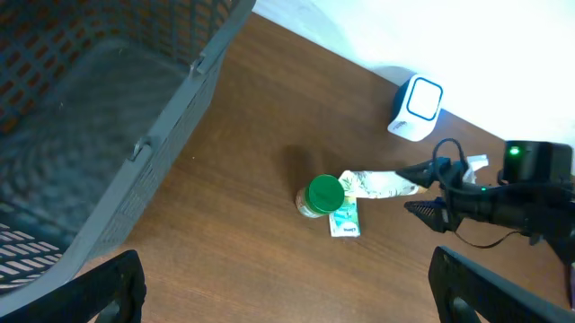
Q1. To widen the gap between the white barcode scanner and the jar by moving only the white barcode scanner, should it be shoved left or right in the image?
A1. right

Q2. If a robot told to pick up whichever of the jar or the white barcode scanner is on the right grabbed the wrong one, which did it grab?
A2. the jar

